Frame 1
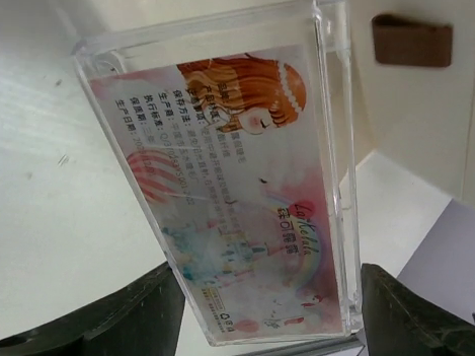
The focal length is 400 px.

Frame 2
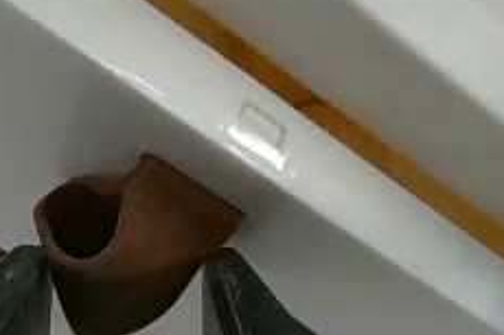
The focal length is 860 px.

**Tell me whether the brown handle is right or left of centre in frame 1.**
right

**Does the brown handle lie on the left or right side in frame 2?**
left

